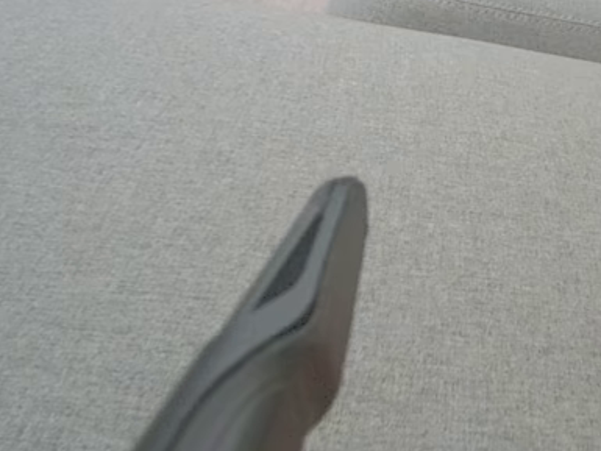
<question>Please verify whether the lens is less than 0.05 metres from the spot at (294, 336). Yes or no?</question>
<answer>No.</answer>
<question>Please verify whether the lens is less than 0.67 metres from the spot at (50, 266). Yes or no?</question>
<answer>Yes.</answer>
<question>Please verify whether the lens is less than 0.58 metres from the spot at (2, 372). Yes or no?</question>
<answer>Yes.</answer>
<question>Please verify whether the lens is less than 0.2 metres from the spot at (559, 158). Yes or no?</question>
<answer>No.</answer>
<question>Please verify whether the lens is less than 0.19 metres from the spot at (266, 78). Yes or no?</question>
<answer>No.</answer>
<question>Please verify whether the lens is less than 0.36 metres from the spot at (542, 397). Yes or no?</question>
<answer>Yes.</answer>
